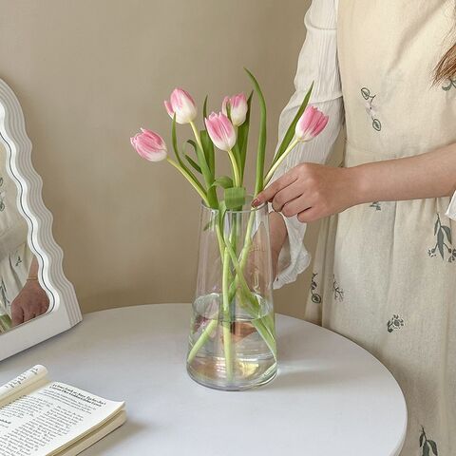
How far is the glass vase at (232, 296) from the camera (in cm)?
109.2
